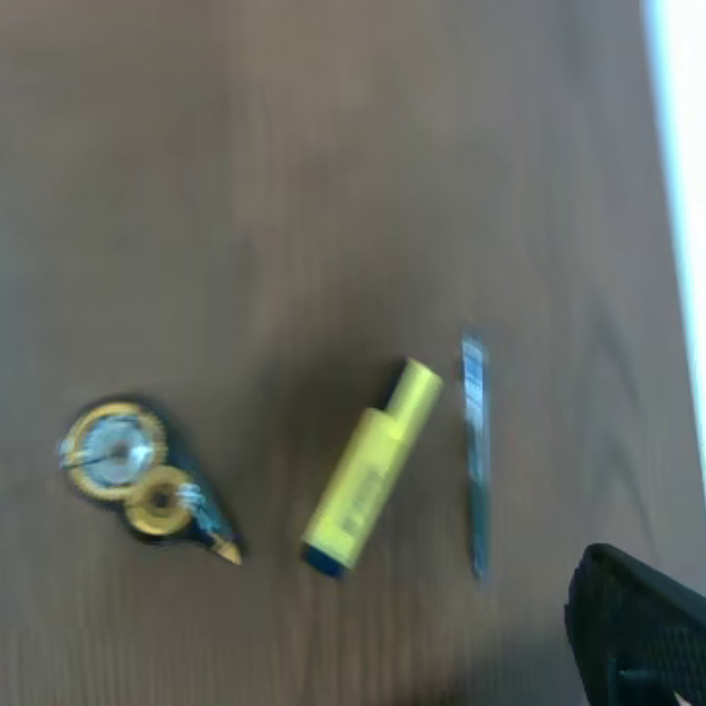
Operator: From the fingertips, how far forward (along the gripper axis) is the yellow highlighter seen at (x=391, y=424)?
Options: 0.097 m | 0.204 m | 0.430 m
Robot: 0.204 m
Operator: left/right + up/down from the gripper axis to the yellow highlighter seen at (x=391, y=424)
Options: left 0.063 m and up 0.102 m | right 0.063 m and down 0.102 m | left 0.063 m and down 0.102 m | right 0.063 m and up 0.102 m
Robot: right 0.063 m and down 0.102 m
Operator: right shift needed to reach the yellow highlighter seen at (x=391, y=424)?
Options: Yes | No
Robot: Yes
